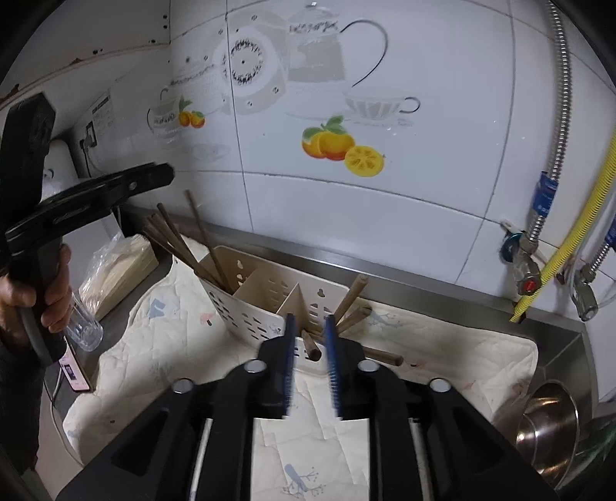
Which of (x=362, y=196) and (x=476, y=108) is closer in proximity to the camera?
(x=476, y=108)

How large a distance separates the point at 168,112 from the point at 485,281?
565mm

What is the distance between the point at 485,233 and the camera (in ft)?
0.745

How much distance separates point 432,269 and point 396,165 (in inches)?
5.92

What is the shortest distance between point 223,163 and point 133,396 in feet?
1.350

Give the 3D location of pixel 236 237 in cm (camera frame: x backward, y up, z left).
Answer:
(-38.8, 4.3, 11.9)

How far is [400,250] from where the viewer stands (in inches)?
11.79

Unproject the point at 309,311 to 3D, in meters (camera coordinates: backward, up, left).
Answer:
(-0.310, -0.066, -0.003)

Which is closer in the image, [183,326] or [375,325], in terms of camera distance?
[375,325]

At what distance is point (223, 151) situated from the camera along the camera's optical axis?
312mm

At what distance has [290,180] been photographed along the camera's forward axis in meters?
0.302

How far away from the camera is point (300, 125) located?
24.6 centimetres

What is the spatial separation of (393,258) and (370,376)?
262 millimetres

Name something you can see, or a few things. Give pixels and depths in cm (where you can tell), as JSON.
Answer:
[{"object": "clear glass", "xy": [83, 324]}, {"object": "cream slotted utensil holder", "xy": [254, 308], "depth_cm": 24.4}, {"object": "tiled wall", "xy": [347, 212], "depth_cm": 29.9}, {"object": "pale printed cloth", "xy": [162, 332], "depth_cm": 36.7}]

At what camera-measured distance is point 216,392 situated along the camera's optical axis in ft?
0.212

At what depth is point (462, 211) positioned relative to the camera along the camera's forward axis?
22.7 cm

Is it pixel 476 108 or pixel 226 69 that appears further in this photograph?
pixel 226 69

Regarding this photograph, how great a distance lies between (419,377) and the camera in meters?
0.299
